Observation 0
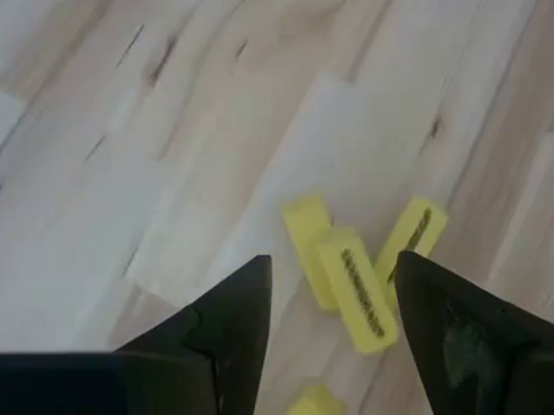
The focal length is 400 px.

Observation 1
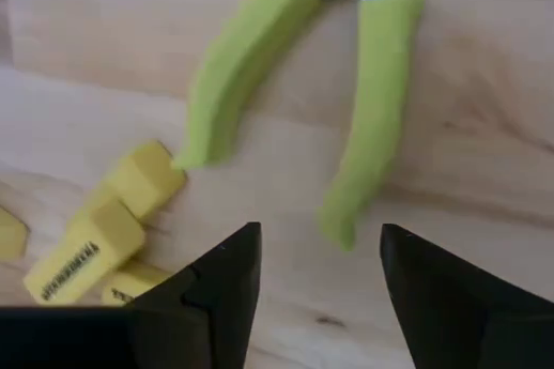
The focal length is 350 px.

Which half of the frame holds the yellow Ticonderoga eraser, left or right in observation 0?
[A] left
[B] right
B
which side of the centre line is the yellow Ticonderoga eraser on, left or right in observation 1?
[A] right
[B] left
B
